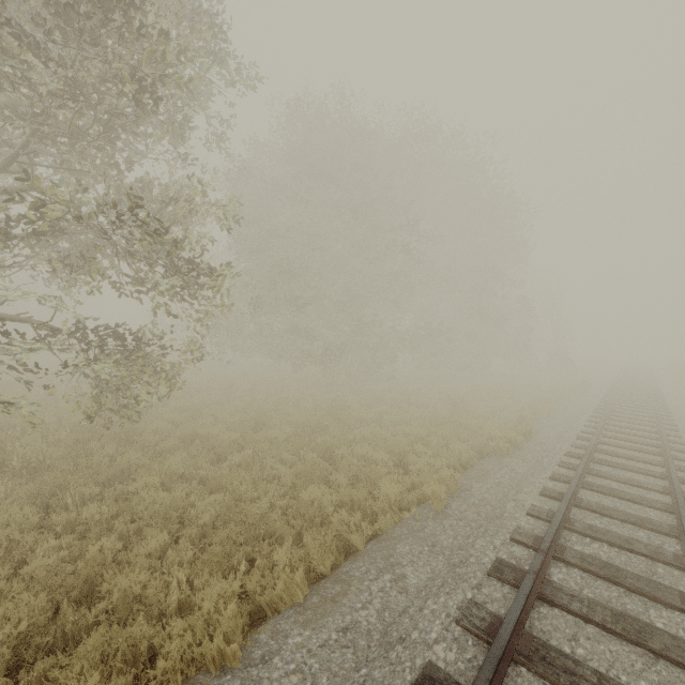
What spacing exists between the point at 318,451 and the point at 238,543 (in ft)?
13.3

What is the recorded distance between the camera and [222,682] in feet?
10.1

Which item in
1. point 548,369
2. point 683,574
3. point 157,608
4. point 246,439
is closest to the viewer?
point 157,608

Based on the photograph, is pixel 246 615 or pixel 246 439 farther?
pixel 246 439

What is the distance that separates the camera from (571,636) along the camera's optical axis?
11.6 ft

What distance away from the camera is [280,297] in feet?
60.0

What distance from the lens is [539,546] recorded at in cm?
462

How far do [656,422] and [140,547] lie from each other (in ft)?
54.3

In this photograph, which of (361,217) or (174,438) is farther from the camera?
(361,217)

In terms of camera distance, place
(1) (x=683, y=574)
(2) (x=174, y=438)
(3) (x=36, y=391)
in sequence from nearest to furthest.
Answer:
(1) (x=683, y=574)
(2) (x=174, y=438)
(3) (x=36, y=391)

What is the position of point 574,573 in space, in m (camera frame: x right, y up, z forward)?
(3.03, -3.01, 4.47)

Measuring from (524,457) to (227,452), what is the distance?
7740 mm

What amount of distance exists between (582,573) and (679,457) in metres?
7.27

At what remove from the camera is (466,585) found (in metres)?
4.15

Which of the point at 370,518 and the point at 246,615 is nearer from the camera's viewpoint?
the point at 246,615

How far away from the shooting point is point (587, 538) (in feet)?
17.2

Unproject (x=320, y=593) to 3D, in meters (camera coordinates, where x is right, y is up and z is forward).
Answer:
(-0.27, -3.07, 4.18)

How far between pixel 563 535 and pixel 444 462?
3.51 meters

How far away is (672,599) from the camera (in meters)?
4.01

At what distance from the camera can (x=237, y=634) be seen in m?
3.51

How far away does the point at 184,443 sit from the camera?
980cm

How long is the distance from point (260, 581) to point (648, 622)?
181 inches
